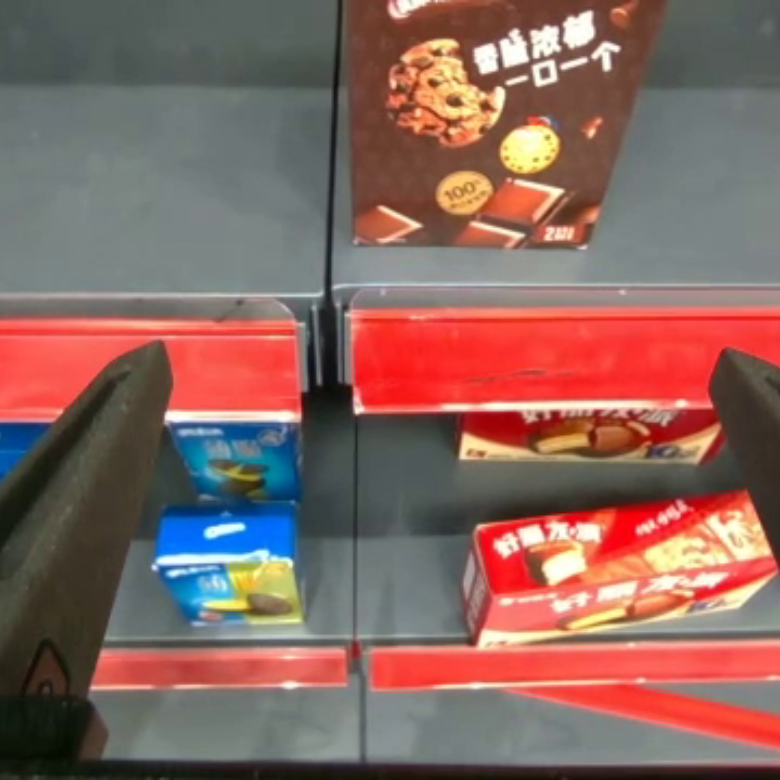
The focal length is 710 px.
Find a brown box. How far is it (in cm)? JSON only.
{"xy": [492, 79], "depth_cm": 21.9}
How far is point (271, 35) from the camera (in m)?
0.370
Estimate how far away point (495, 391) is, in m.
0.272
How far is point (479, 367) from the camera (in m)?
0.269
